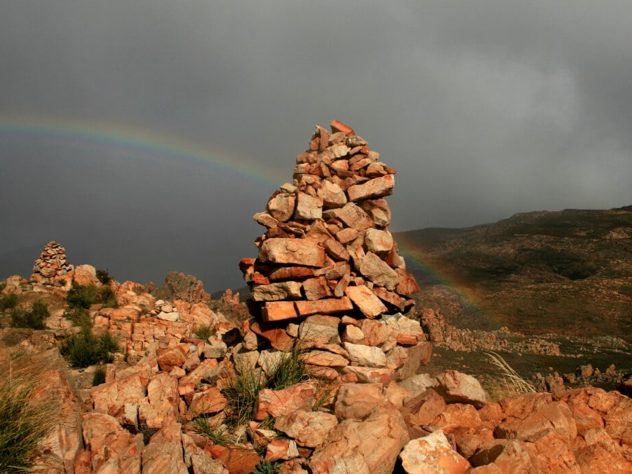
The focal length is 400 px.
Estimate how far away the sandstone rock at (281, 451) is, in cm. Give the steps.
Edges: (265, 455), (299, 452)
Actual size ≈ 36.4 cm
Size in pixels = √((299 - 265)² + (455 - 452)²) = 34 px
Depth = focal length · actual size / size in pixels = 400 · 36.4 / 34 = 428.2 cm
